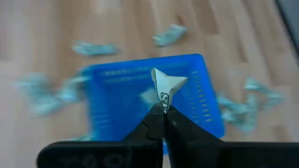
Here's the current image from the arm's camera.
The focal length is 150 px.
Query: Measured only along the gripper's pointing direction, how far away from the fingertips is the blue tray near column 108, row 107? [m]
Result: The blue tray near column 108, row 107 lies ahead of the gripper tips, along the gripper axis, by 0.090 meters.
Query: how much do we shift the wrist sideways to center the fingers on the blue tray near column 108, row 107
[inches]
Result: Centering the tool tip on the blue tray near column 108, row 107 calls for a sideways translation of 2.7 inches left.
